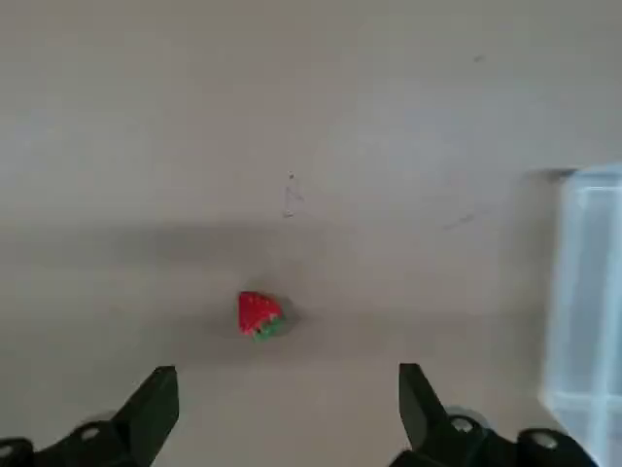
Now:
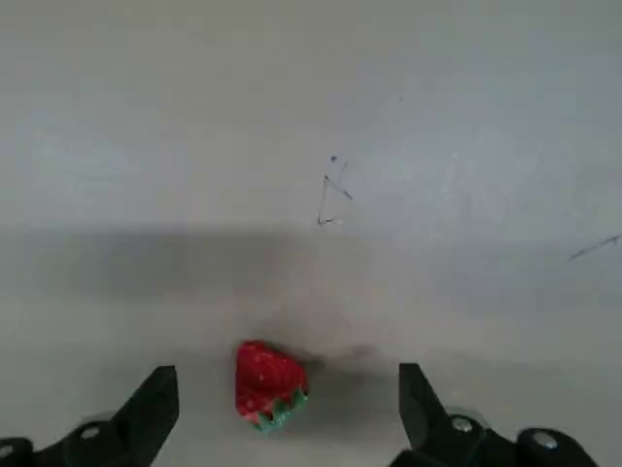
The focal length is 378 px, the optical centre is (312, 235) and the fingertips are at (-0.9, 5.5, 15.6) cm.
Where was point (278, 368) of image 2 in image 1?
[263, 303]
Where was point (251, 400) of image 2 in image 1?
[248, 322]
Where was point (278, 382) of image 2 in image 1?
[264, 312]
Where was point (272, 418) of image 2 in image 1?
[261, 333]
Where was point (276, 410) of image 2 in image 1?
[263, 328]
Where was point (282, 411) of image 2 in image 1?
[267, 328]
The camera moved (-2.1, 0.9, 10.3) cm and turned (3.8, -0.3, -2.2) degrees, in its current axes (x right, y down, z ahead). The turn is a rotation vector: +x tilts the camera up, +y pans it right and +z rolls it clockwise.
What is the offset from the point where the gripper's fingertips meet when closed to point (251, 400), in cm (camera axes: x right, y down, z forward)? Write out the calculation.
Match in image 1: (248, 322)
Lens distortion: small
Without the rotation = (248, 322) rotated by (-3.8, 0.3, 2.2) degrees = (245, 346)
Disparity in y = 346 - 400 = -54 px
Pixels from centre = 346 - 235 = 111 px
Depth = (focal length · move down - pixels from centre · move ahead) / disparity = (378 · 0.9 - 111 · 10.3) / (-54) = (340.2 - 1143.3) / (-54) = -803.1 / (-54) = 14.9 cm
Right of the camera = (x - centre x) · depth / focal length = (251 - 312) · 14.9 / 378 = -2.4 cm
Down from the camera = (y - centre y) · depth / focal length = (400 - 235) · 14.9 / 378 = 6.5 cm
From the fingertips = (right, down, depth) - fingertips = (-2.4, 6.5, 14.9) - (-0.9, 5.5, 15.6) = (-1.5, 1.0, -0.7) cm
Would the fingertips close on that exact spot? yes
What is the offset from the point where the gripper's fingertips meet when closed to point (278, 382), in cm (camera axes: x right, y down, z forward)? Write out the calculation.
Match in image 1: (264, 312)
Lens distortion: small
Without the rotation = (264, 312) rotated by (-3.8, 0.3, 2.2) degrees = (262, 337)
Disparity in y = 337 - 382 = -45 px
Pixels from centre = 337 - 235 = 102 px
Depth = (focal length · move down - pixels from centre · move ahead) / disparity = (378 · 0.9 - 102 · 10.3) / (-45) = (340.2 - 1050.6) / (-45) = -710.4 / (-45) = 15.8 cm
Right of the camera = (x - centre x) · depth / focal length = (278 - 312) · 15.8 / 378 = -1.4 cm
Down from the camera = (y - centre y) · depth / focal length = (382 - 235) · 15.8 / 378 = 6.1 cm
From the fingertips = (right, down, depth) - fingertips = (-1.4, 6.1, 15.8) - (-0.9, 5.5, 15.6) = (-0.5, 0.6, 0.2) cm
Would the fingertips close on that exact spot? yes
